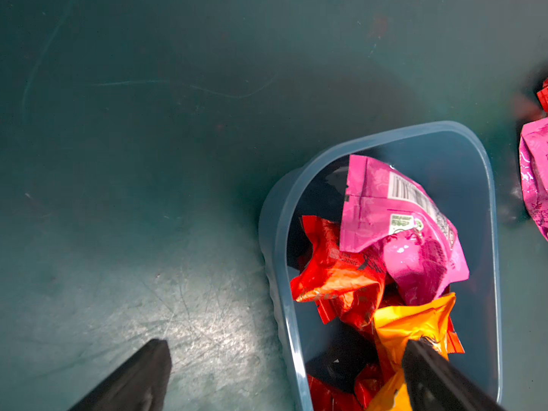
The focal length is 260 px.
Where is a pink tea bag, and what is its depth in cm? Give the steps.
Location: (542, 145)
Endpoints: (544, 118), (544, 237)
Span in pixels = 237 - 118 = 119 px
Actual span ≈ 12.7 cm
Distance from the camera = focal length × actual span / span in pixels = 260 × 12.7 / 119 = 27.7 cm
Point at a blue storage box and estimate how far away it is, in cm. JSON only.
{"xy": [436, 151], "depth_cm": 17.5}
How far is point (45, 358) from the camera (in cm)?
13.5
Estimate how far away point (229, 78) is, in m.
0.161
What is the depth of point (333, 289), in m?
0.146
